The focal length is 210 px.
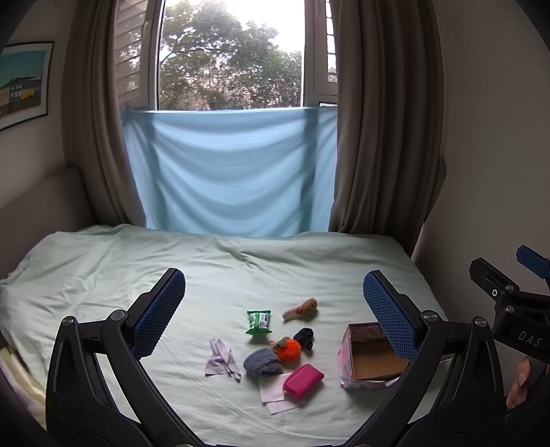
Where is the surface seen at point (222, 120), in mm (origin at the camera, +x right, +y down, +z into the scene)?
(-264, -498, 1005)

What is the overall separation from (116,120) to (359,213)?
143.3 cm

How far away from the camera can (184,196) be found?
45.82 inches

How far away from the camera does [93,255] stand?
83.7 centimetres

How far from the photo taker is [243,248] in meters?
0.939

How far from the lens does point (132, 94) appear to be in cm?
98.5

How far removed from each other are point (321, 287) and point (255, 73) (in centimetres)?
108.0

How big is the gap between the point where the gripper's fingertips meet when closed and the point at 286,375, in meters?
0.522

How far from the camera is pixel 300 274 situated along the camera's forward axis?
831mm

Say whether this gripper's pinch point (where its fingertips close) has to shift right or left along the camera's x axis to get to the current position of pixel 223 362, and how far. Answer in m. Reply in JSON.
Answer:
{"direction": "left", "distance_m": 0.141}

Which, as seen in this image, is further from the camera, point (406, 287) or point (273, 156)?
point (273, 156)

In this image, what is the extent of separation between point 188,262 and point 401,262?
977 mm

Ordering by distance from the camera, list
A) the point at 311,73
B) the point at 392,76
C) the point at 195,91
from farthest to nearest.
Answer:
the point at 195,91 → the point at 311,73 → the point at 392,76

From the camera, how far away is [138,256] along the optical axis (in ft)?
2.937

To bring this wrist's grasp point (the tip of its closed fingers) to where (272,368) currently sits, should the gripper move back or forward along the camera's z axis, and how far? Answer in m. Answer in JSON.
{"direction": "forward", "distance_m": 0.325}

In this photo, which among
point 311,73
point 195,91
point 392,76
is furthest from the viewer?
point 195,91

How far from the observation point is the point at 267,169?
43.44 inches

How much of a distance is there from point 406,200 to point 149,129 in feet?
4.801

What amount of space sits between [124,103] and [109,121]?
0.230 m

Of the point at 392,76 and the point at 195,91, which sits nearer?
the point at 392,76

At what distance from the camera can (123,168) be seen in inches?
39.66

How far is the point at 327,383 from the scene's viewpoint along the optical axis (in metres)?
0.425

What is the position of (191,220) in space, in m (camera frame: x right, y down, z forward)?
(-0.500, 0.028, 1.229)

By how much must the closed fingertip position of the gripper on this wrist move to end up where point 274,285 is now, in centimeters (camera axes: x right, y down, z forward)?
(0.7, 23.6, 65.8)

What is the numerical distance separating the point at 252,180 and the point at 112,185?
2.878 feet

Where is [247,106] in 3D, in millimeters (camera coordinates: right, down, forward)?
(-137, -580, 1019)

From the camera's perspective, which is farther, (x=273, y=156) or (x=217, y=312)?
(x=273, y=156)
